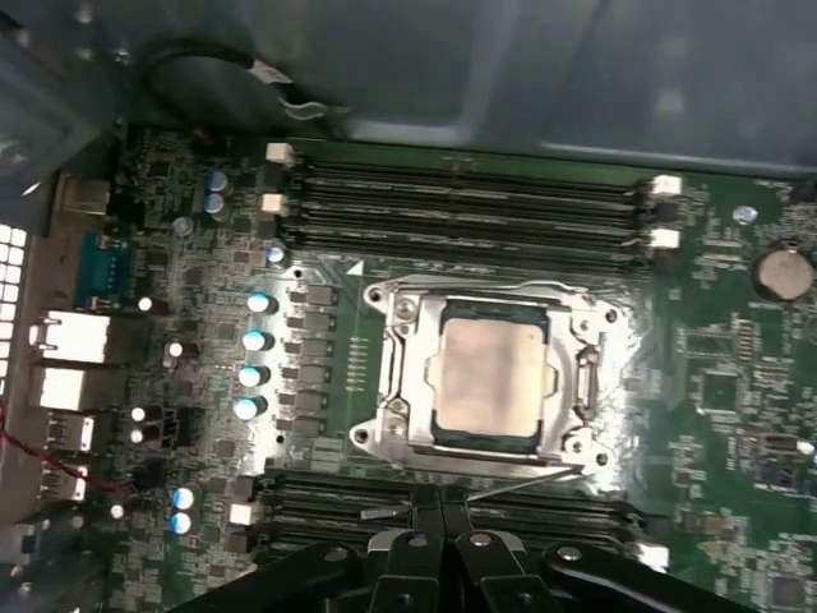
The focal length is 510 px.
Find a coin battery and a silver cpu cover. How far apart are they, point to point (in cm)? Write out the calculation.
Coin battery: pixel (781, 271), depth ~ 19.7 cm
Silver cpu cover: pixel (406, 370), depth ~ 19.6 cm
Difference in the image plane ~ 15.2 cm
Depth difference = 19.7 - 19.6 = 0.1 cm
Total distance = sqrt(difference in the image plane**2 + depth difference**2) = sqrt(15.2**2 + 0.1**2) = 15.2 cm
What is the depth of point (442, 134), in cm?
20.4
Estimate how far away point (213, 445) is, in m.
0.199
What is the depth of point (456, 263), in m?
0.203
